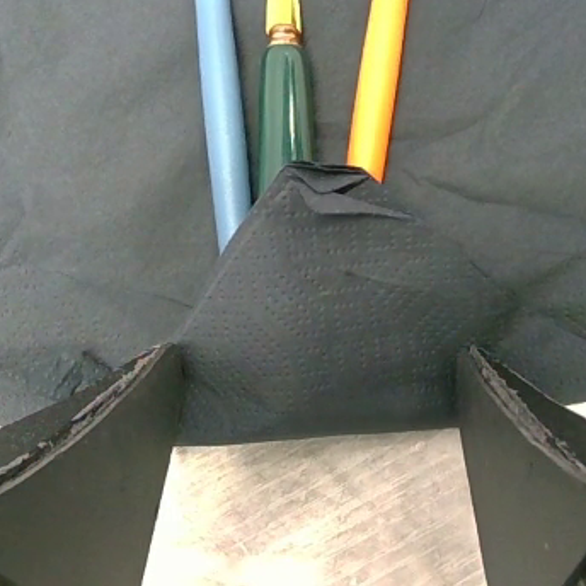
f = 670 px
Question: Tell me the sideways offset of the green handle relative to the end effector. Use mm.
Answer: 9 millimeters to the left

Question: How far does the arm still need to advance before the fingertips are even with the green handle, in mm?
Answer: 48 millimeters

